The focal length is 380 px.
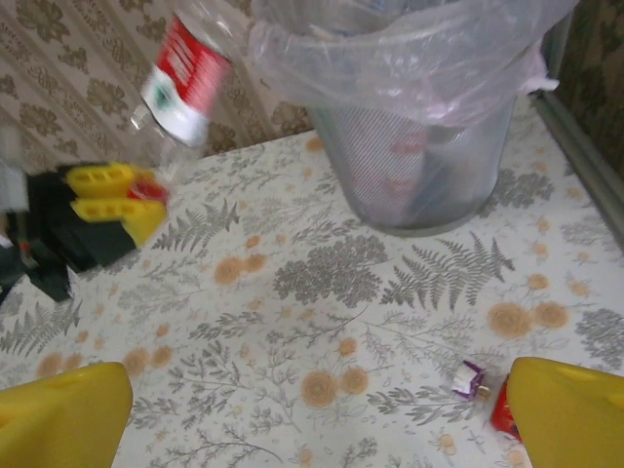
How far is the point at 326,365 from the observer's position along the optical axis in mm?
431

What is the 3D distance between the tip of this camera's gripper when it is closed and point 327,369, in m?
0.354

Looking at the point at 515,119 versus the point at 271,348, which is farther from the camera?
the point at 515,119

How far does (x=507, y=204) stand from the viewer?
484 millimetres

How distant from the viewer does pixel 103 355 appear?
52.7 cm

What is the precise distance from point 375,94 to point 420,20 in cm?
6.1

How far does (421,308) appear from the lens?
0.437m

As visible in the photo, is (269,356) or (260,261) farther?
(260,261)

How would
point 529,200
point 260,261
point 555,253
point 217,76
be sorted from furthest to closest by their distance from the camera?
point 260,261, point 529,200, point 555,253, point 217,76

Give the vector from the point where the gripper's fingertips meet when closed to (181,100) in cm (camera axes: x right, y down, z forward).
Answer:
(-9.0, -12.4, 15.8)

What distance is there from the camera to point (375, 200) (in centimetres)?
45.4

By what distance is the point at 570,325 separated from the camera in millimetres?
381

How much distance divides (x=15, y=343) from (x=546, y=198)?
0.798 metres

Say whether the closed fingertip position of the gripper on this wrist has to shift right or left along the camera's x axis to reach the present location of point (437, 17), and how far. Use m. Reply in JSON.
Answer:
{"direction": "right", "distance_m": 0.080}

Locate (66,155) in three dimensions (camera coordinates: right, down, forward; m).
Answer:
(-0.485, -0.153, 0.736)

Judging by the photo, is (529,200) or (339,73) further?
(529,200)

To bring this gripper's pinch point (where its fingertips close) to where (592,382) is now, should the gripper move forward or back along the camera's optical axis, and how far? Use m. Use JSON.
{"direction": "back", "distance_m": 0.018}

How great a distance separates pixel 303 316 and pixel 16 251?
30.2cm

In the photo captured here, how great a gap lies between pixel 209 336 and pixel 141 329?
0.371 ft

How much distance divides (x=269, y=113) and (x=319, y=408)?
499 millimetres

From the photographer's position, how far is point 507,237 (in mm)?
457

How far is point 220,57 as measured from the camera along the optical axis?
24.1cm

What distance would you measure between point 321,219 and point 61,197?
337 millimetres

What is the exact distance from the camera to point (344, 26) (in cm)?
46.4

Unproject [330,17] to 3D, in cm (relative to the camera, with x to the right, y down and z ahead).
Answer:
(1.8, -25.8, 45.0)

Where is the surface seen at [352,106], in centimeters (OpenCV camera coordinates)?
(3.3, -11.0, 33.0)

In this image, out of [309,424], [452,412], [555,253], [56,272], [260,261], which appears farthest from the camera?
[260,261]
